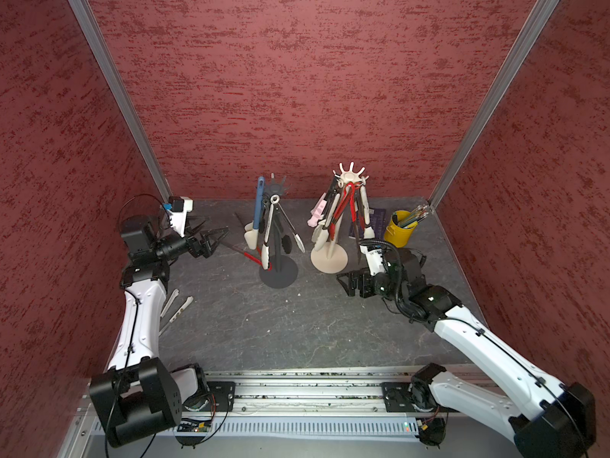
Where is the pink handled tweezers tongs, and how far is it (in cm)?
(317, 213), 80.0 cm
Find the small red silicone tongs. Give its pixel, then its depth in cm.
(351, 186), 70.5 cm
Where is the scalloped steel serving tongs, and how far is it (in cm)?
(321, 232), 82.2 cm
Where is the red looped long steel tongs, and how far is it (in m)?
(355, 186), 0.722 m
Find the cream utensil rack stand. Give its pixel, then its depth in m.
(329, 258), 1.038 m
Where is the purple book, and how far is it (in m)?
(378, 218), 1.160 m
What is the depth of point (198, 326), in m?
0.88
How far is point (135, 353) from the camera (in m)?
0.42
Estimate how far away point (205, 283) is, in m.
0.98
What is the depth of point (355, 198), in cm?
76.1
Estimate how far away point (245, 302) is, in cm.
93.5
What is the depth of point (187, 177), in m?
1.17
